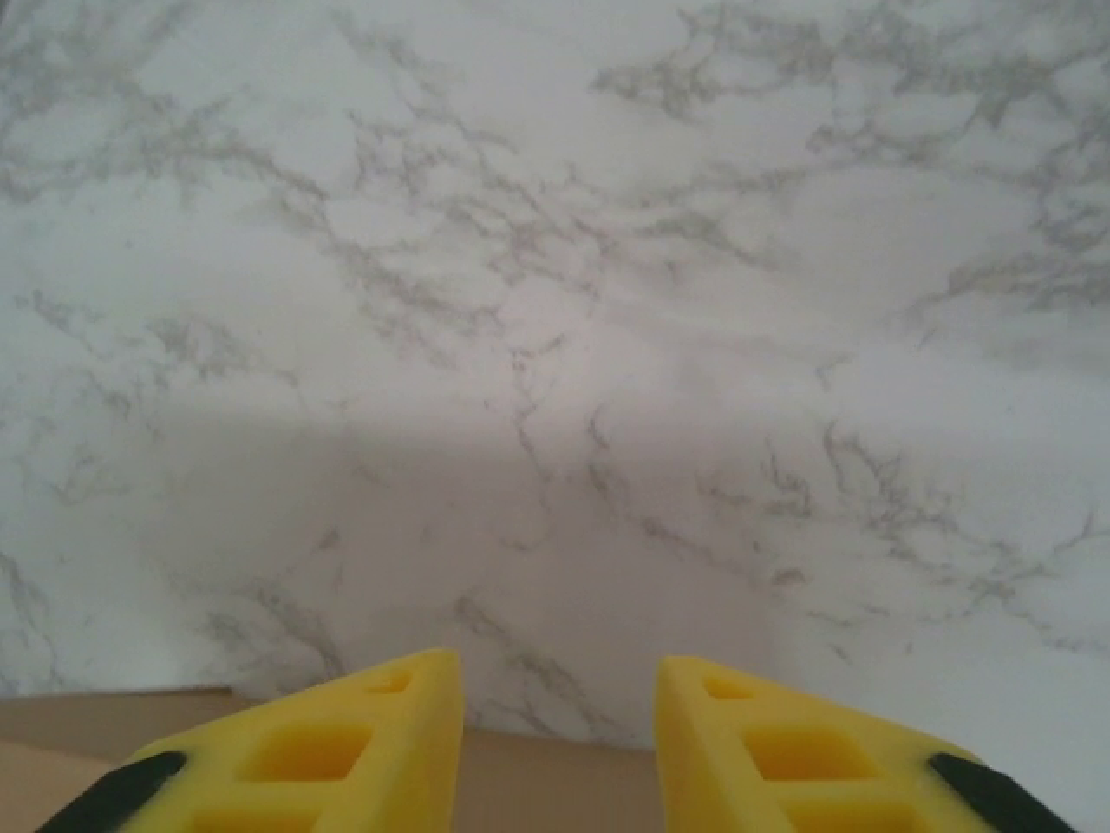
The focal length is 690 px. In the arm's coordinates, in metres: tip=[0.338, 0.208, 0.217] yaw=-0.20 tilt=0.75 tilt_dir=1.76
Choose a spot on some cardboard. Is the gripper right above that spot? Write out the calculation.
Cardboard: at (522, 785)
Where the gripper would land: (728, 629)
Error right in the image ≈ -0.069 m
Error up in the image ≈ -0.053 m
Image right, in the arm's axes = (cos(yaw), sin(yaw)) = (cos(-0.20), sin(-0.20)) = (0.980, -0.199)
Image up, in the arm's axes = (-sin(yaw), cos(yaw)) = (0.199, 0.980)
Move = error right · image right + error up · image up = -0.069 · (0.980, -0.199) + (-0.053) · (0.199, 0.980) = (-0.078, -0.038) m
Goal = tip + move = (0.338, 0.208) + (-0.078, -0.038) = (0.260, 0.170) m
Length of the move = √((-0.078)² + (-0.038)²) = 0.087 m
Lined up (within 0.02 m)? 0.087 ≥ 0.02, so no
